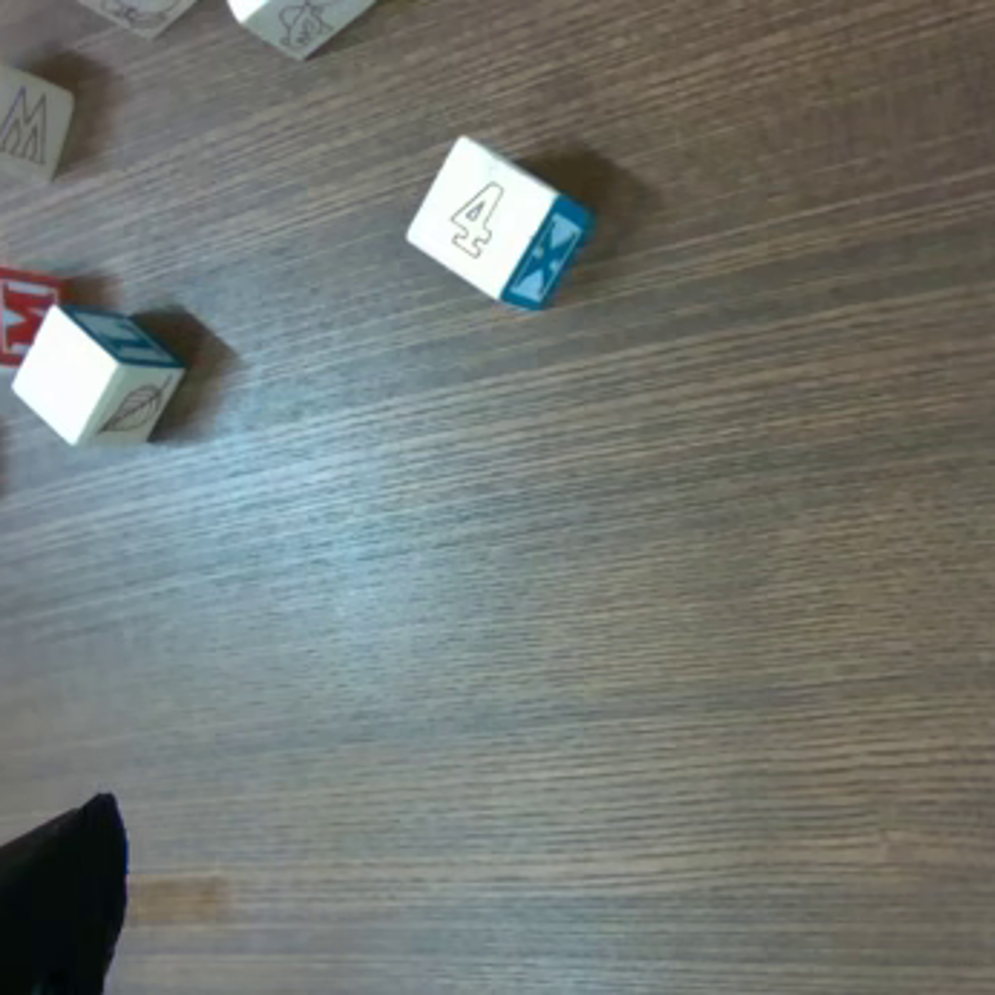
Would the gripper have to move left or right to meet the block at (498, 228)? left
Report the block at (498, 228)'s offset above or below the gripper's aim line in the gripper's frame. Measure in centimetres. up: 4.0 centimetres
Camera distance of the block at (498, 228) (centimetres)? roughly 22.9 centimetres
